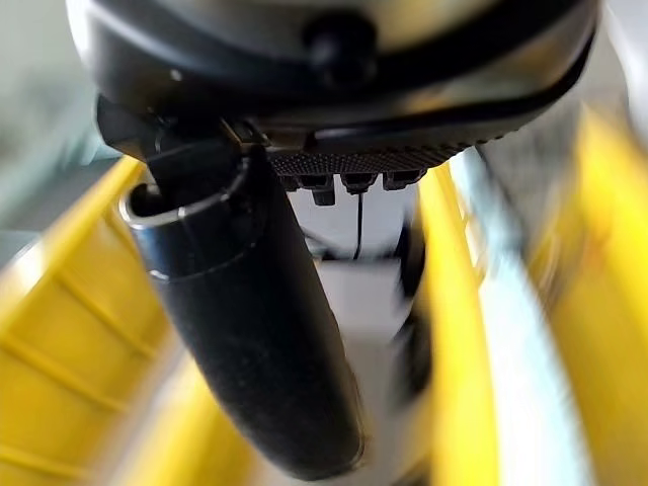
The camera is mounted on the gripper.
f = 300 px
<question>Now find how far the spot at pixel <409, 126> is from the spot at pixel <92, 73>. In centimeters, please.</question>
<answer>6.2 centimeters</answer>
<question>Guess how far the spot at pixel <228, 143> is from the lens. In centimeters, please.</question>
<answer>6.1 centimeters</answer>
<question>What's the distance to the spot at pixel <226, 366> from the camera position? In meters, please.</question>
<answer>0.068 meters</answer>
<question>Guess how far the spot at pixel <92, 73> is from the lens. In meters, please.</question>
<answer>0.053 meters</answer>
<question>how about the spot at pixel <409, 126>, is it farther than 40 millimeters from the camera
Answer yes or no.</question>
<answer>Yes</answer>
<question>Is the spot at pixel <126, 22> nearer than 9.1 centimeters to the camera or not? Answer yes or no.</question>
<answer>Yes</answer>
